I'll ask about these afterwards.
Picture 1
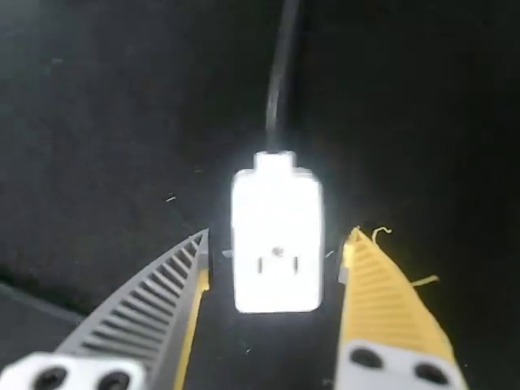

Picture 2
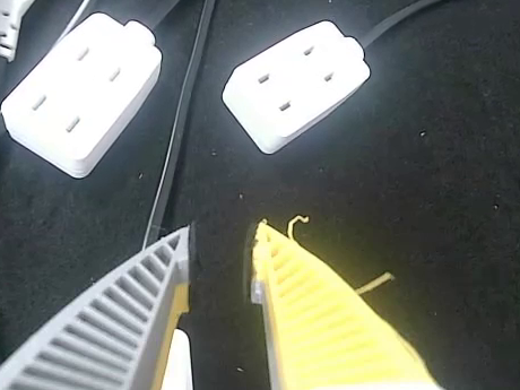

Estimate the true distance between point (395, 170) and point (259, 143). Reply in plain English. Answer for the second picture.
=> Point (395, 170) and point (259, 143) are 2.2 inches apart.
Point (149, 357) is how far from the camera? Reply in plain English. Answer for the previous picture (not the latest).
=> The estimated depth of point (149, 357) from the camera is 3.1 inches.
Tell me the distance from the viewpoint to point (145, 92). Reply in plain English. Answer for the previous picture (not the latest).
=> The estimated depth of point (145, 92) from the camera is 5.0 inches.
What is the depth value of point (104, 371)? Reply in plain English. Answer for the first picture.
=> The range from the camera to point (104, 371) is 2.8 inches.
